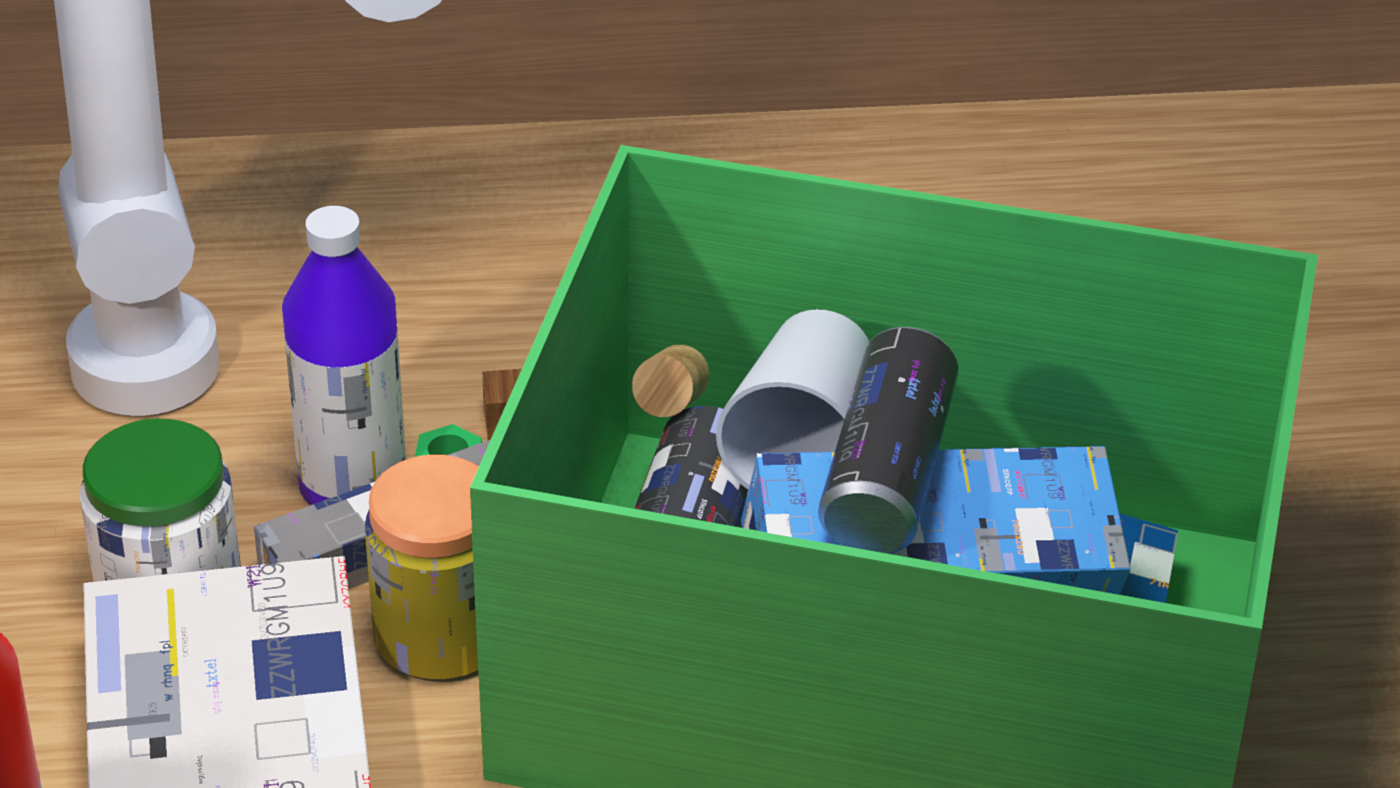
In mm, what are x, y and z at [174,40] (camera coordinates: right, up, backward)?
(-571, 384, -3400)

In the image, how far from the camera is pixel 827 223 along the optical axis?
1.797 m

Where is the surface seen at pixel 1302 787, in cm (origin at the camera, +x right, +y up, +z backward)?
(33.4, -21.8, -173.2)

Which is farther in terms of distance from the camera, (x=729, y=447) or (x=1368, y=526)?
(x=1368, y=526)

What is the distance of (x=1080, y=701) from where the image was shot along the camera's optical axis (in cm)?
157.7

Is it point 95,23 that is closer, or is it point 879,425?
point 879,425

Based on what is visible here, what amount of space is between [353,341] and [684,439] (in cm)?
20.0

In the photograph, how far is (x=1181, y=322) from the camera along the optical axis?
1.782 m

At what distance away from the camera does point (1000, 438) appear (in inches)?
73.64

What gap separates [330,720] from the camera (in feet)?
5.540

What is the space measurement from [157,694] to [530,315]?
434mm

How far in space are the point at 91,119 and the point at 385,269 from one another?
0.962 feet

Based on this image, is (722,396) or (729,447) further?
(722,396)

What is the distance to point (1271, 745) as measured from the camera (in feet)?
5.759

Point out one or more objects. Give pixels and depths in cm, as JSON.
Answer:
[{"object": "jar", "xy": [423, 567], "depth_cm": 172.0}, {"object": "cup", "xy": [788, 413], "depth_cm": 180.4}]

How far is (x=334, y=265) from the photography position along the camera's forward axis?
1781mm

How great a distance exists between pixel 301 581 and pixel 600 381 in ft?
0.693

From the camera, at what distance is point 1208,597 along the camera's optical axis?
183.9 cm
